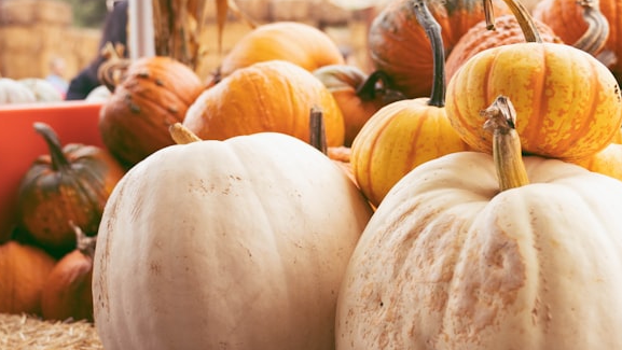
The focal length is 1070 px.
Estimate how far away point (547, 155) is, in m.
1.05
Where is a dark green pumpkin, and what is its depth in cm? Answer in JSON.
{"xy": [65, 191], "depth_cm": 169.1}
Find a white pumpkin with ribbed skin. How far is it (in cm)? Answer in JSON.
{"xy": [517, 326], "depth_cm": 90.2}
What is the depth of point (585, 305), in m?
0.91
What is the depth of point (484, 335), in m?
0.91
